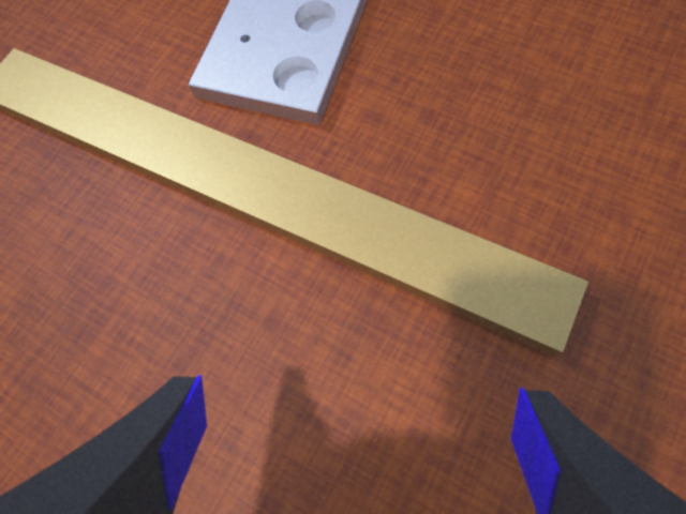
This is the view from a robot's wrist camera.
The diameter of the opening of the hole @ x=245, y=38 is 4 millimetres.
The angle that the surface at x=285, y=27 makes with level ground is 0°.
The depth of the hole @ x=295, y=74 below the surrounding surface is 6 millimetres.
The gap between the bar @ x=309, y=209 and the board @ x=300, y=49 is 15 millimetres.
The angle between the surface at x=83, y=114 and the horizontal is 0°.
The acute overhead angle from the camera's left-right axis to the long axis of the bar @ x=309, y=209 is 27°.
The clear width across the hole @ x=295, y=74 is 19 millimetres.
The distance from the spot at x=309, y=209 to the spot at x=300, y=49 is 76 millimetres.
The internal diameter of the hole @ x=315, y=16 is 18 millimetres.
